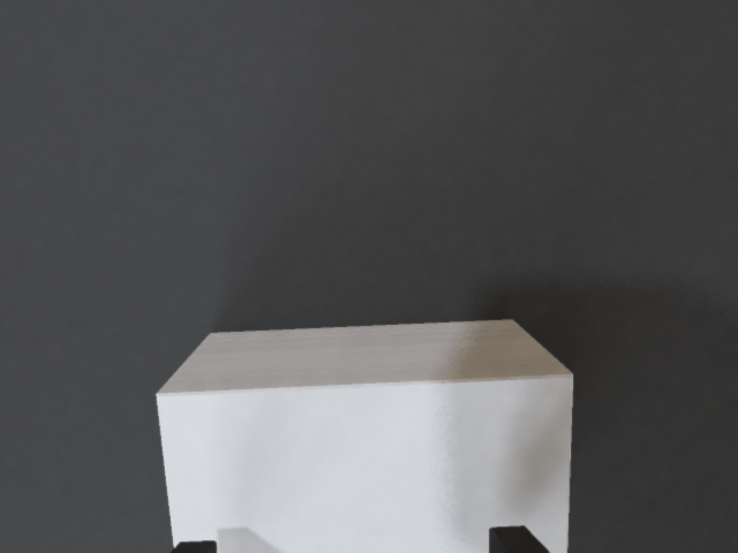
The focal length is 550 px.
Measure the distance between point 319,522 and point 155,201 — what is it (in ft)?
0.215

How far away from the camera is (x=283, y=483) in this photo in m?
0.082

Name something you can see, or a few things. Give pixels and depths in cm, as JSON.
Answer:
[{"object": "block", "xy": [368, 439], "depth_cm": 8.1}]

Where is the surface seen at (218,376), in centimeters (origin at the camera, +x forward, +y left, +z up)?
(8.6, 2.3, -1.6)

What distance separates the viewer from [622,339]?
11.3cm

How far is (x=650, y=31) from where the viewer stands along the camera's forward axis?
10.2 cm

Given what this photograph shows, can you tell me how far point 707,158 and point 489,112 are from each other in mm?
44

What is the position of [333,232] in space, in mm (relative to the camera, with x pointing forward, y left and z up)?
(107, 7, 9)

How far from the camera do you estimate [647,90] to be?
104 millimetres

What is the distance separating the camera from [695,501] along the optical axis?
121mm

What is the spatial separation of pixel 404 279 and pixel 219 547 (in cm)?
5.7

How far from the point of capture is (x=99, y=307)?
0.356ft

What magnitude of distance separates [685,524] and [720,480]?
0.041ft

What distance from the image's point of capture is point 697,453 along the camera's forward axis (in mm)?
119

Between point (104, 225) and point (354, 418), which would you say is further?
point (104, 225)

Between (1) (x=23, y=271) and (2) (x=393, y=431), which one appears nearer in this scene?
(2) (x=393, y=431)

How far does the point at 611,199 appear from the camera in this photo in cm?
10.8
